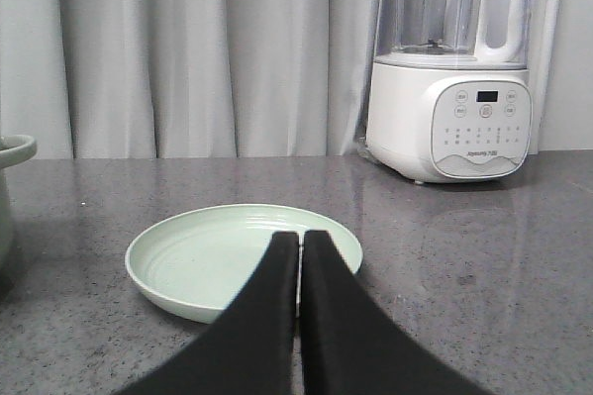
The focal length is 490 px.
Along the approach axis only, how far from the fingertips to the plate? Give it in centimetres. 27
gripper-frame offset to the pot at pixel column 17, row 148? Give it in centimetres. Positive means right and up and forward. (-20, -6, 22)
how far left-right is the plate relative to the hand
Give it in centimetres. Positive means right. -10
